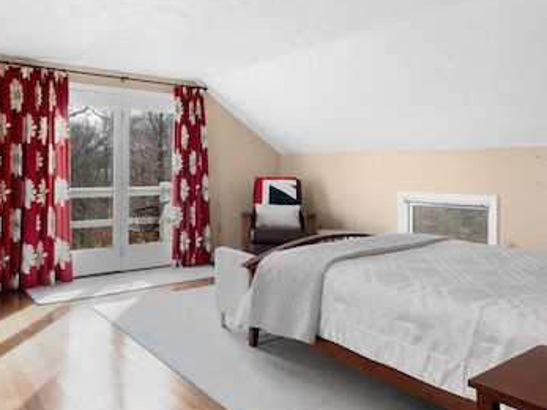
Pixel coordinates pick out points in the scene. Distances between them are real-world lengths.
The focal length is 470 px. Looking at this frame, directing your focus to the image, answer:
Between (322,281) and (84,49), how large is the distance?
289 centimetres

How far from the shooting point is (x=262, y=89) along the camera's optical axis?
5020 mm

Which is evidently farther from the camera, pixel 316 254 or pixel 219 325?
pixel 219 325

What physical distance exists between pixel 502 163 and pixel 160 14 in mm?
3183

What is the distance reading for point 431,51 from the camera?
11.9 feet

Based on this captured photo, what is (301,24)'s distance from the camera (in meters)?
3.44

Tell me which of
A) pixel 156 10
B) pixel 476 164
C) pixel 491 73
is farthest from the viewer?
pixel 476 164

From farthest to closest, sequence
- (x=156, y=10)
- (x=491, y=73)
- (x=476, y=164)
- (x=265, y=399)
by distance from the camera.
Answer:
(x=476, y=164)
(x=491, y=73)
(x=156, y=10)
(x=265, y=399)

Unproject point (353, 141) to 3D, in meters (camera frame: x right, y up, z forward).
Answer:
(0.86, 0.72, 5.33)

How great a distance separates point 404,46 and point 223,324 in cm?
247

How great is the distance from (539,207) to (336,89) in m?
1.94

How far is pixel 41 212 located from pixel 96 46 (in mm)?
1653

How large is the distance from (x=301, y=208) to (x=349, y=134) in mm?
1145

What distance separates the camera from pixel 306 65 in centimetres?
434

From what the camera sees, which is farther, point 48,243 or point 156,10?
point 48,243

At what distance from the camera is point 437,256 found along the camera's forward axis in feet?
9.59

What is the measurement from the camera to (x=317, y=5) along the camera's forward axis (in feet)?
10.1

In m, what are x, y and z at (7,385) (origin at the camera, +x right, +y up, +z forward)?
(-1.40, -0.95, 2.38)

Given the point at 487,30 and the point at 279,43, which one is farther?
the point at 279,43

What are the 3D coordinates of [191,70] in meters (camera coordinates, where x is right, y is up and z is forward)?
(-0.87, 1.42, 4.76)

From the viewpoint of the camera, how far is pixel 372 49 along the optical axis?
12.6 feet

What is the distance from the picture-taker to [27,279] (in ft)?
13.7

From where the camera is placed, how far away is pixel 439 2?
10.1ft
